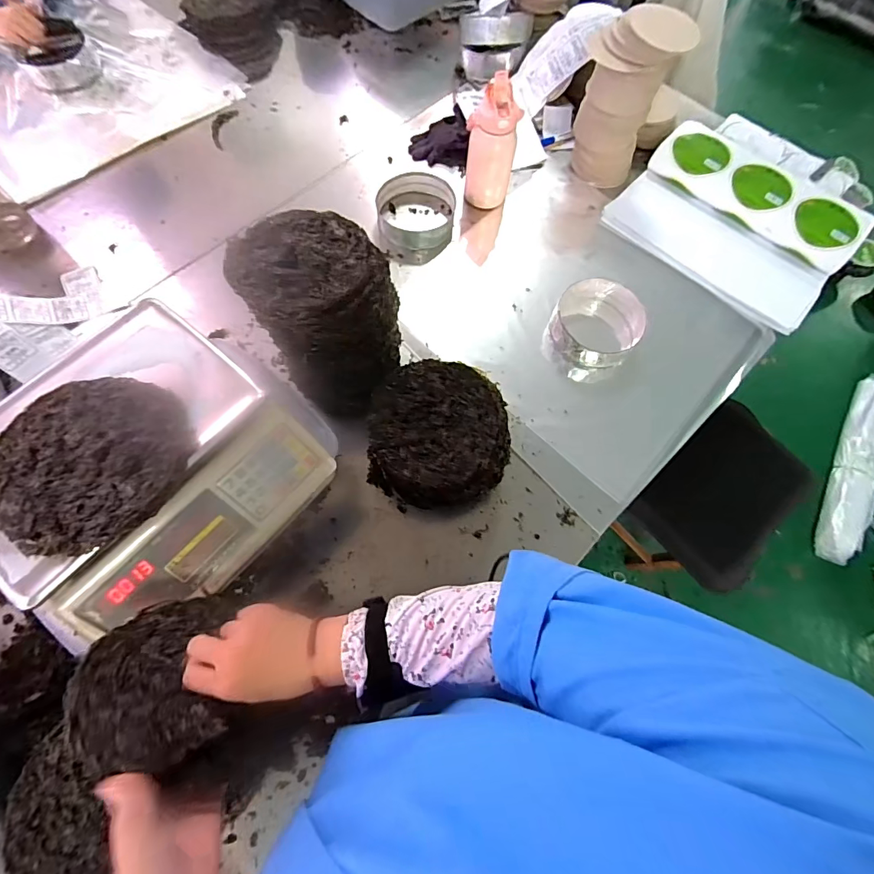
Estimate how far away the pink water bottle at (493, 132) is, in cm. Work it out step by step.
Edges: (504, 71), (477, 209)
Real span ≈ 31.2 cm
Span in the image = √((504 − 477)² + (209 − 71)²) = 141 px
Focal length ≈ 440 px
Depth = focal length × real span ÷ span in the image = 440 × 31.2 ÷ 141 = 97.4 cm
